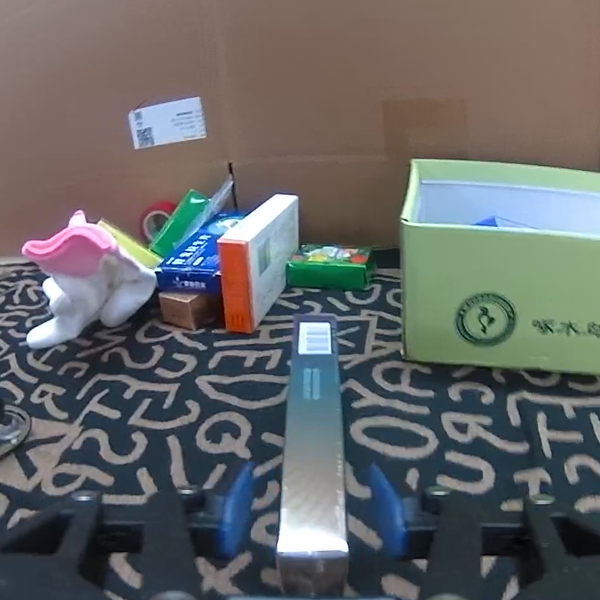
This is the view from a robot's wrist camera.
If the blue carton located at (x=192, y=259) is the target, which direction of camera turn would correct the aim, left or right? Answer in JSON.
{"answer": "left"}
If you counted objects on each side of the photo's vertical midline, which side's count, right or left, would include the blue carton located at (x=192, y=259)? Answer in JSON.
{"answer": "left"}
